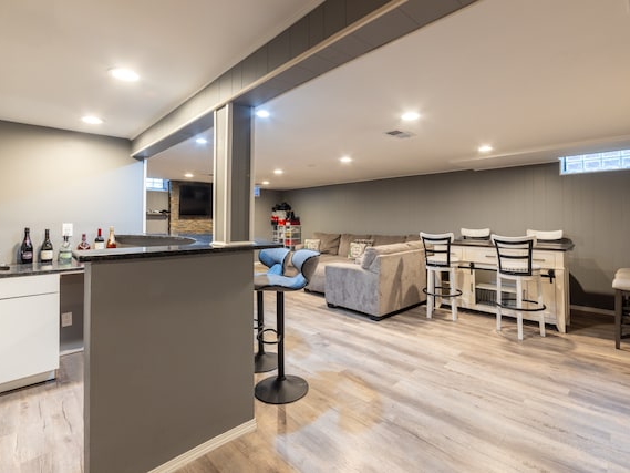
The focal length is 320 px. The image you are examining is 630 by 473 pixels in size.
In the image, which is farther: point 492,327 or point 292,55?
point 492,327

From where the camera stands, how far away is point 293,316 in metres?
4.27

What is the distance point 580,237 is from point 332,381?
4303 mm

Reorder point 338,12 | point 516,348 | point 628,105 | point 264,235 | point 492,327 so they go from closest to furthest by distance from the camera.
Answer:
point 338,12, point 628,105, point 516,348, point 492,327, point 264,235

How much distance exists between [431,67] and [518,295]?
2829mm

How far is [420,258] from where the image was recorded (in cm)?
484

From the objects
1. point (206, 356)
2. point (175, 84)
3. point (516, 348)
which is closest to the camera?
point (206, 356)

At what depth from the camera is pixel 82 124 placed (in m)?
3.00

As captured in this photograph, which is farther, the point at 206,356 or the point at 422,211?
the point at 422,211

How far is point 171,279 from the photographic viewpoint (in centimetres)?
162

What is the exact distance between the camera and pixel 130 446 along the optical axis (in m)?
1.48

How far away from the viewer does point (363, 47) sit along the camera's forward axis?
139 centimetres

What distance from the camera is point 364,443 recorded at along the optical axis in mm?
1821

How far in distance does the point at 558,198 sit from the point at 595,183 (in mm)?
442

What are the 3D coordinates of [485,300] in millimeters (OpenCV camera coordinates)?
(2384, 899, 4476)

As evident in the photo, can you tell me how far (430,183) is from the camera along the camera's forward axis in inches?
242

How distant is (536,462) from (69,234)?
4.11m

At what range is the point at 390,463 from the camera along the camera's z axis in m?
1.67

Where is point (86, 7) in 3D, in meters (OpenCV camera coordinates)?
(-1.01, -1.01, 1.39)

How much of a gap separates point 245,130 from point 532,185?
4.80 meters

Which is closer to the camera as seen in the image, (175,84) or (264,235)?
(175,84)

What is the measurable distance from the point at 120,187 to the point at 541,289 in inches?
198

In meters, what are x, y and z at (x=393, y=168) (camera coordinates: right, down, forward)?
(1.40, -1.21, 5.70)
